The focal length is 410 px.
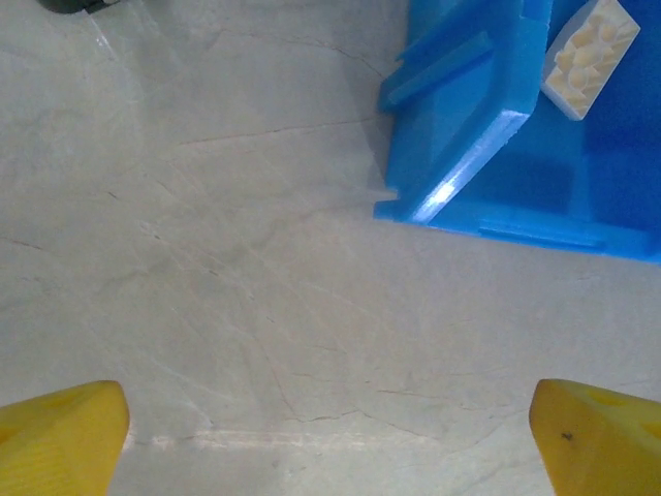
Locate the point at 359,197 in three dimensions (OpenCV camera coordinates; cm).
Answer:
(1.9, -2.8, 22.3)

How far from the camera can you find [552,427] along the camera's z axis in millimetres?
86

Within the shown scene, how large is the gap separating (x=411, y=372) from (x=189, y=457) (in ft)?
0.433

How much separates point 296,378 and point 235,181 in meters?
0.111

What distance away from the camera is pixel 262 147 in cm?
20.6

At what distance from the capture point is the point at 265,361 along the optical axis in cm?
21.8

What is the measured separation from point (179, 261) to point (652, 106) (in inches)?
10.26

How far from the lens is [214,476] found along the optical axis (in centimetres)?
21.8

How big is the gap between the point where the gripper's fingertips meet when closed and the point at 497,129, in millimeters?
92

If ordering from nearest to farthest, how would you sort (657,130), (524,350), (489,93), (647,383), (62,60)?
(489,93) < (62,60) < (657,130) < (524,350) < (647,383)

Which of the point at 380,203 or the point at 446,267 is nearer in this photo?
the point at 380,203

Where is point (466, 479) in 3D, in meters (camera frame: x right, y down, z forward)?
(0.092, 0.150, 0.261)

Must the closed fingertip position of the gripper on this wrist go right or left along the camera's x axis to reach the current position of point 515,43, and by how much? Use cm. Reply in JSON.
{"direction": "right", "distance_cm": 5.3}

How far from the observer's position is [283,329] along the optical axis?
219mm

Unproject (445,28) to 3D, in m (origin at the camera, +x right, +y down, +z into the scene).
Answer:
(0.045, -0.082, 0.149)

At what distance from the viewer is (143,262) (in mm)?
197

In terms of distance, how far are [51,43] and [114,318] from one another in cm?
12.8

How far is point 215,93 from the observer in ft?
0.649

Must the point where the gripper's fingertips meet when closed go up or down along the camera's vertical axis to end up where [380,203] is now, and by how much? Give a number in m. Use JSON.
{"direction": "up", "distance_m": 0.057}

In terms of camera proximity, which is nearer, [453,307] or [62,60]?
[62,60]

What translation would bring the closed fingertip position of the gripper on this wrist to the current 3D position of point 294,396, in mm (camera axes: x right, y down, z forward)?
(-17, 46, 132)

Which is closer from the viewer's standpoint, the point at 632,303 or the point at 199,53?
the point at 199,53

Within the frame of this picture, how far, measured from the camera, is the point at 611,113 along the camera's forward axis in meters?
0.236

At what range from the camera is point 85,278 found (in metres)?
0.191

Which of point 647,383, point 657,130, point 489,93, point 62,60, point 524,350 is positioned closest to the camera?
point 489,93

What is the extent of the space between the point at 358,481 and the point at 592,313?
0.625ft

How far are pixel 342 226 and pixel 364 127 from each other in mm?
55
